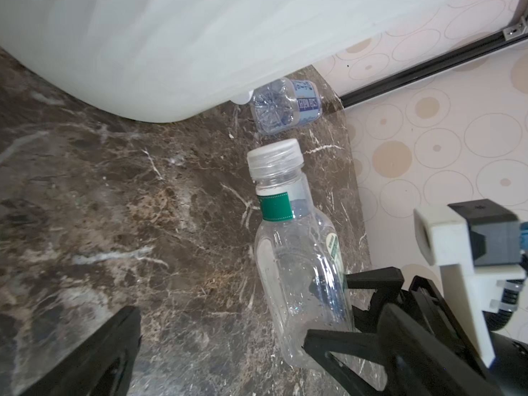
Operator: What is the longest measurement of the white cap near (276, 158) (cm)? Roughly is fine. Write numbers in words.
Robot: Four centimetres.
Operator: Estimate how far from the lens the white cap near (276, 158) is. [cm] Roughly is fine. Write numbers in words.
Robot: Sixteen centimetres.
